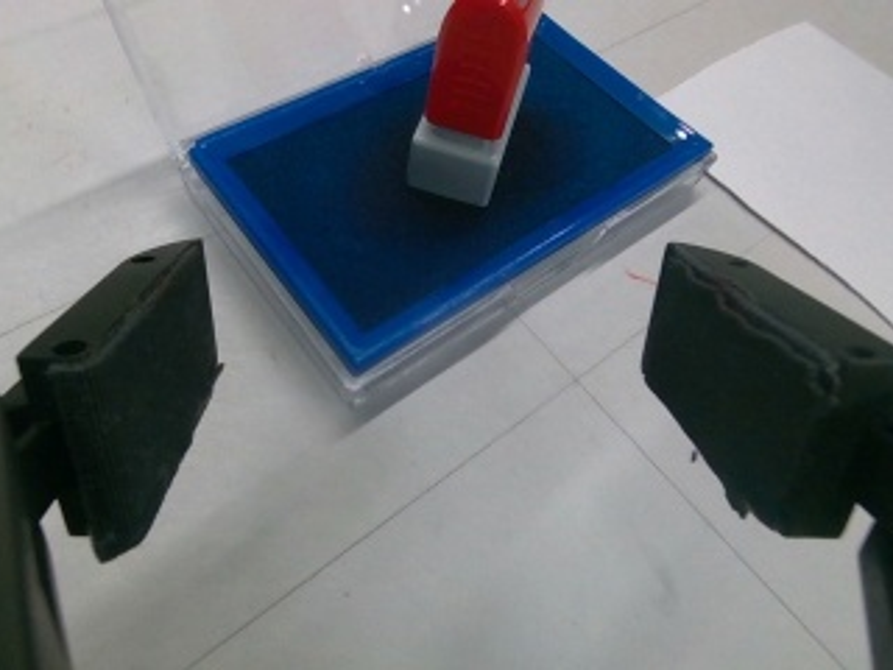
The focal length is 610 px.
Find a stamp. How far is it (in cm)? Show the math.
Position in the image: (475, 99)
Opposite edges: (429, 83), (518, 106)
Span in the image = sqrt((518 - 429)^2 + (106 - 83)^2) = 92 px
True span ≈ 2.2 cm
Distance = focal length * true span / span in the image = 610 * 2.2 / 92 = 14.6 cm
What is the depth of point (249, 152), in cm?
16.7
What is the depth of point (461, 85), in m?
0.14
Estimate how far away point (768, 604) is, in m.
0.13
